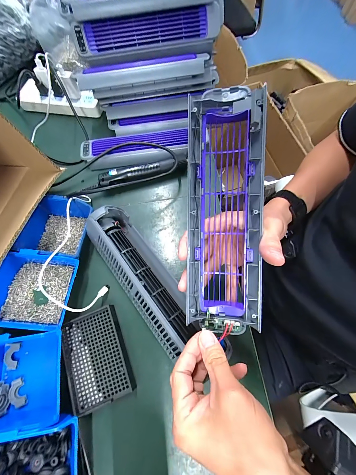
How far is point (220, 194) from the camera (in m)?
0.224
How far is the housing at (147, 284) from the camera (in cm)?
34.0
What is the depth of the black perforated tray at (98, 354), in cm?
32.9
